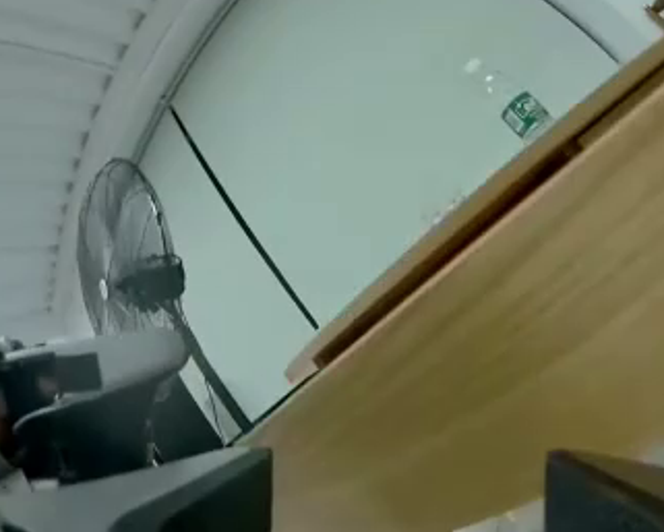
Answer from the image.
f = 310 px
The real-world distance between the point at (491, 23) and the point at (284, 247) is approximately 1.39 m.
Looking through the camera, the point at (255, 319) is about 1.76 m away.
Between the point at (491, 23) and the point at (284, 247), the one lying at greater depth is the point at (284, 247).
